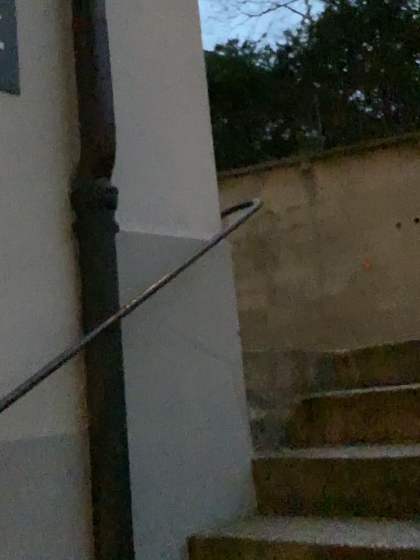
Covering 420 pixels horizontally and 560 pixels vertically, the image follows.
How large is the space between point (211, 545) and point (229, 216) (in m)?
1.10

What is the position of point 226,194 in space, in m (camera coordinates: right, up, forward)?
(0.06, 0.32, 2.86)

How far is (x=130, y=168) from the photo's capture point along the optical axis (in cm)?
237

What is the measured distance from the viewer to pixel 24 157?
6.88ft

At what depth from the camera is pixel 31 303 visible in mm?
2050

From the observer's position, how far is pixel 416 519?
2.08 meters

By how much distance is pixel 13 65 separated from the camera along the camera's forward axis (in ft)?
6.93

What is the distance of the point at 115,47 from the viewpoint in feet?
7.93

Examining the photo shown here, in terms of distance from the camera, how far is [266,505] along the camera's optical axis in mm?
2460

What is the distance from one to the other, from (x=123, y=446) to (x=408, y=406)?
99 centimetres

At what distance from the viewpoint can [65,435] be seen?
2.08 m

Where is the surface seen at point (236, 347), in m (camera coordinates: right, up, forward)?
(0.09, -0.22, 2.61)

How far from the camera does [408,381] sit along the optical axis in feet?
8.91

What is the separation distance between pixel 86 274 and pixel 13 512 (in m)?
0.65

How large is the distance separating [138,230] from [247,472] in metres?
0.84

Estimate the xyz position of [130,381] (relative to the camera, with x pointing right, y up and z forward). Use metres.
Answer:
(-0.22, -0.28, 2.23)
